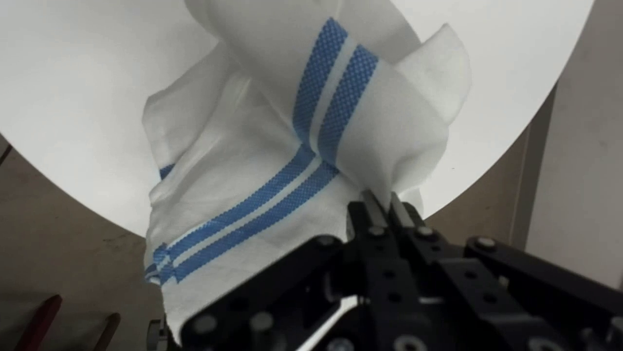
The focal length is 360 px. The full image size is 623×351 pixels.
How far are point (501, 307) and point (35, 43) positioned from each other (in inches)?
19.46

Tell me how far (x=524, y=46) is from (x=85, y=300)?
1.559m

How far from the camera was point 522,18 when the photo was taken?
1.815 feet

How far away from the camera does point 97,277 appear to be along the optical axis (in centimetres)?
131.1

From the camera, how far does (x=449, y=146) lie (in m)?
0.618

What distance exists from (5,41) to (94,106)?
0.330 ft

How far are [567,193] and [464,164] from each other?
1.270 metres

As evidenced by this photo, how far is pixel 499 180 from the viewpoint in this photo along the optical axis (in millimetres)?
1679

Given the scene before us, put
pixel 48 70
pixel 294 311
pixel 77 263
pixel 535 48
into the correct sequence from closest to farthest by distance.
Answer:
pixel 294 311, pixel 48 70, pixel 535 48, pixel 77 263

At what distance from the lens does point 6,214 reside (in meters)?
1.127

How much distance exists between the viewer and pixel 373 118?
0.487 feet

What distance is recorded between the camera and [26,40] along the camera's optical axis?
15.21 inches

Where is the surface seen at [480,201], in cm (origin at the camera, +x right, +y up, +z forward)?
(79.2, -11.7, 169.8)

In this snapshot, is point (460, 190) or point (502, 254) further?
point (460, 190)

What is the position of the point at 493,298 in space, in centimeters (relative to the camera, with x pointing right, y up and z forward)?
(4.5, -3.1, 9.0)

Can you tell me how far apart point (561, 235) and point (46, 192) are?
2026mm

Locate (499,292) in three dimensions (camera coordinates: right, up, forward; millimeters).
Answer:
(48, -30, 92)

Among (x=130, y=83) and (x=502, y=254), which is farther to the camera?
(x=130, y=83)

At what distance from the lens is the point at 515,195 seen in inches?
69.20

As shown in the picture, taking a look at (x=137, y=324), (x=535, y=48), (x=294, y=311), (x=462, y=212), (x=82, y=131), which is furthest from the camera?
(x=462, y=212)

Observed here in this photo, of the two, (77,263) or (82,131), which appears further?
(77,263)

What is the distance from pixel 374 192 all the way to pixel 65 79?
16.50 inches

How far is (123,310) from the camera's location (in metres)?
1.400
